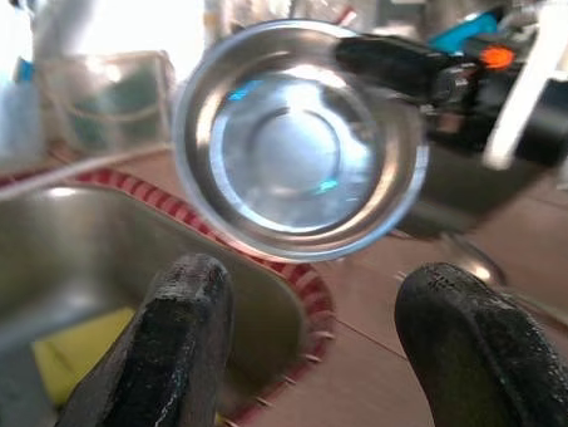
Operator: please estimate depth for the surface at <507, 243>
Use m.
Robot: 0.405 m.
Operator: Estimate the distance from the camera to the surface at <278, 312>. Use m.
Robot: 0.359 m.
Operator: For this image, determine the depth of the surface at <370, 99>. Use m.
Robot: 0.299 m.
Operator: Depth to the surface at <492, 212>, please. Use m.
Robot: 0.455 m.
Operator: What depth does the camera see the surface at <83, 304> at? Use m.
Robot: 0.506 m.
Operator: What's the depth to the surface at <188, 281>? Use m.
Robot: 0.087 m.
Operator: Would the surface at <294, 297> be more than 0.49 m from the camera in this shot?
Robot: No.
